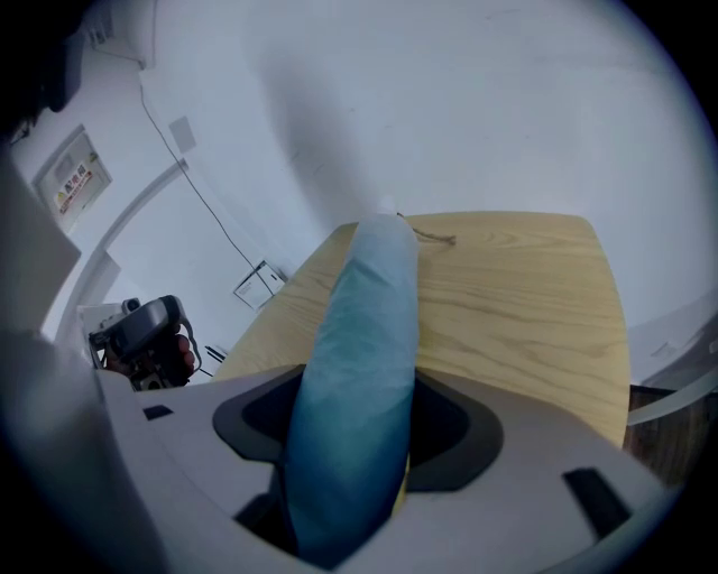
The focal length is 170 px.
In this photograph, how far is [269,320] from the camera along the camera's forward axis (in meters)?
0.36

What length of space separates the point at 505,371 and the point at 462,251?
0.571ft

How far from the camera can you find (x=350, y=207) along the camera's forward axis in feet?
1.50

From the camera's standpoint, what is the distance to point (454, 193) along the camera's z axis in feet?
0.91

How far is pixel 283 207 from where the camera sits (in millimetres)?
618

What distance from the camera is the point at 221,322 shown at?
0.91 m

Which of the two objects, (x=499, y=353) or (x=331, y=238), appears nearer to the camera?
(x=499, y=353)

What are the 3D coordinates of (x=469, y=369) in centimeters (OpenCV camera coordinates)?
(10.5, 8.2, 13.4)

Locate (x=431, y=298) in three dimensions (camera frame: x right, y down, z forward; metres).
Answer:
(0.093, 0.020, 0.207)

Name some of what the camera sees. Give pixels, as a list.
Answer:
- umbrella [365, 335]
- table [527, 293]

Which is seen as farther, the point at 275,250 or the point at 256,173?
the point at 275,250

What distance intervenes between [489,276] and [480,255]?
4.3 centimetres

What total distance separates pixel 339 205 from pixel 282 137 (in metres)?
0.26

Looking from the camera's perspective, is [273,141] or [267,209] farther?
[267,209]

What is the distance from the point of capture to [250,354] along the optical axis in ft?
1.00

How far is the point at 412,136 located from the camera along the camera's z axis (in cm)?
23.4

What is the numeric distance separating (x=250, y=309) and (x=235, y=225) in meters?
0.56

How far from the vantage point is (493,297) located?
16.5 centimetres
